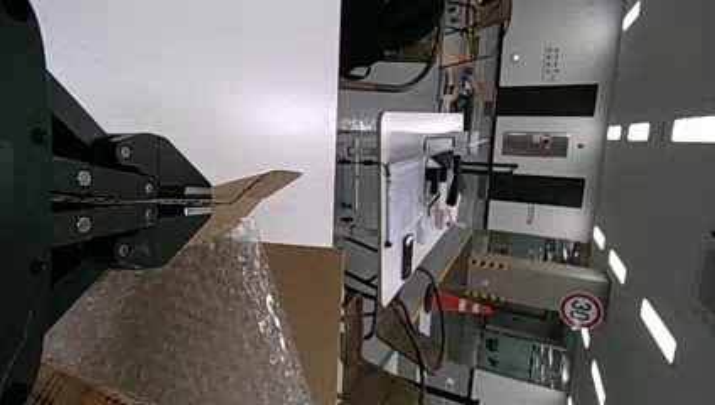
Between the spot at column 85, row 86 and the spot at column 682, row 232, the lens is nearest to the spot at column 85, row 86.
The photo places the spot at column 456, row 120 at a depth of 6 ft.
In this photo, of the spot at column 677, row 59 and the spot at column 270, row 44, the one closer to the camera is the spot at column 270, row 44.
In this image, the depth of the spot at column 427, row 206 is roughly 5 ft.
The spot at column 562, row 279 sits 23 ft from the camera.
